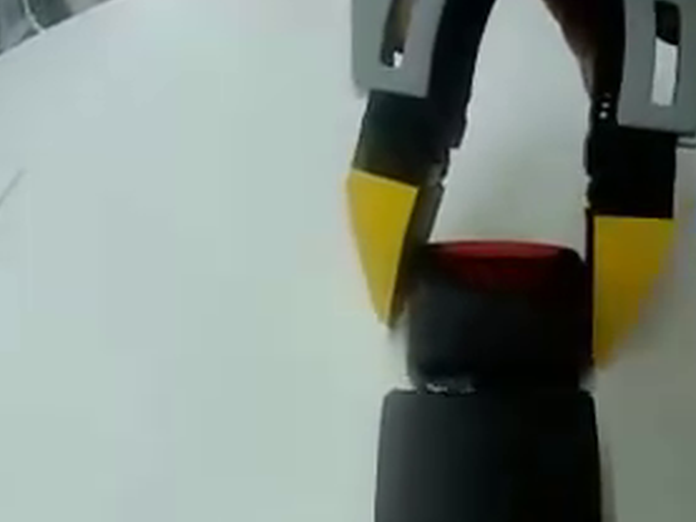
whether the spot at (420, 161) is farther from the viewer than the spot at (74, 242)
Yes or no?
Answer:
No
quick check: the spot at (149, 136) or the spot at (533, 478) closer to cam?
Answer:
The closer one is the spot at (533, 478).
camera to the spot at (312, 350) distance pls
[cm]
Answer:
The camera is 17.4 cm from the spot at (312, 350).
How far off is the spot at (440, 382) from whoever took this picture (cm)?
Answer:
That's 13.9 cm.
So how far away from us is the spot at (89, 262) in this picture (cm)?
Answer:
About 24.0 cm.
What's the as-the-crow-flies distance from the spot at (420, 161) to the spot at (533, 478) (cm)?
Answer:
Roughly 8.9 cm.
